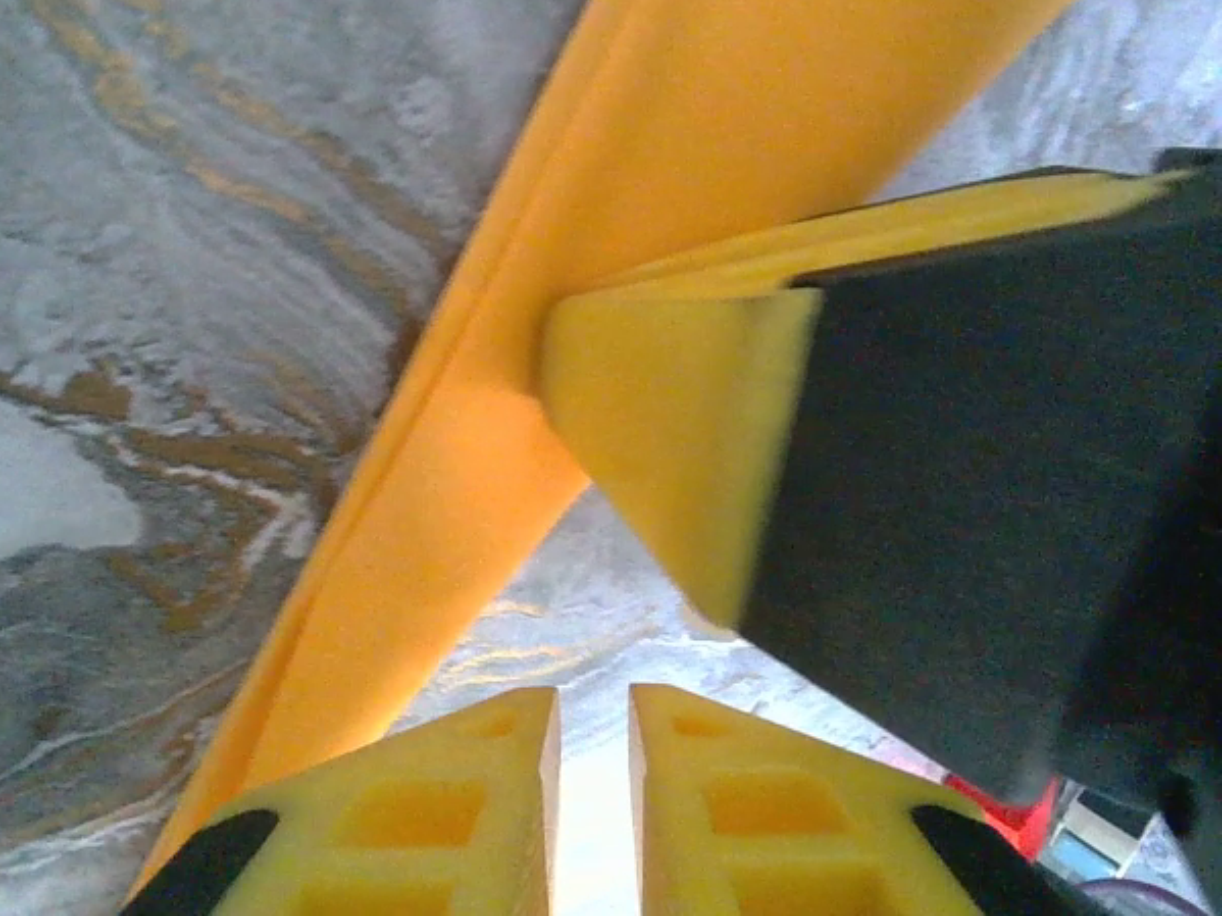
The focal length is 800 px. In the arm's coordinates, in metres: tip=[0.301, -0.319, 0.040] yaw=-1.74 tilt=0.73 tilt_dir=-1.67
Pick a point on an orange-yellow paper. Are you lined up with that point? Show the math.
Orange-yellow paper: pixel (743, 84)
Where the gripper would land if lowered vertically: (471, 631)
Gap right in the picture: about 0.042 m
Gap up in the picture: about 0.069 m
Picture right, in the arm's axes = (cos(yaw), sin(yaw)) = (cos(-1.74), sin(-1.74)) = (-0.168, -0.986)
Picture up, in the arm's axes = (-sin(yaw), cos(yaw)) = (0.986, -0.168)
Move = gap right * picture right + gap up * picture up = 0.042 * (-0.168, -0.986) + 0.069 * (0.986, -0.168) = (0.061, -0.053) m
Target = tip + move = (0.301, -0.319) + (0.061, -0.053) = (0.362, -0.372) m
Distance to move = sqrt(0.061^2 + (-0.053)^2) = 0.081 m
Lined up (within 0.02 m)? 0.081 >= 0.02, so no
